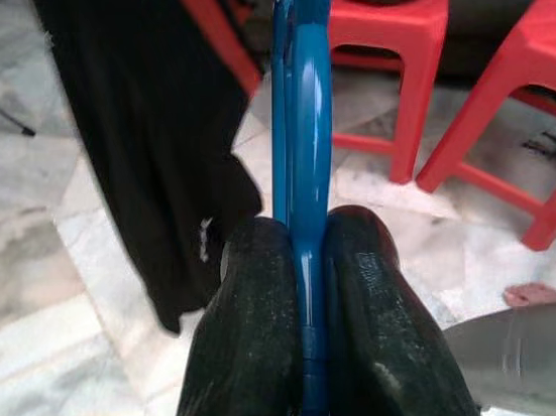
Q: Which is at less depth: the point at (290,276) or the point at (15,324)?
A: point at (290,276)
Q: distance camera the point at (351,158)
(Unit: cm) Leave out the unit.
A: 113.6
Q: Of the point at (314,364) and the point at (393,166), which has the smaller depth?
A: point at (314,364)
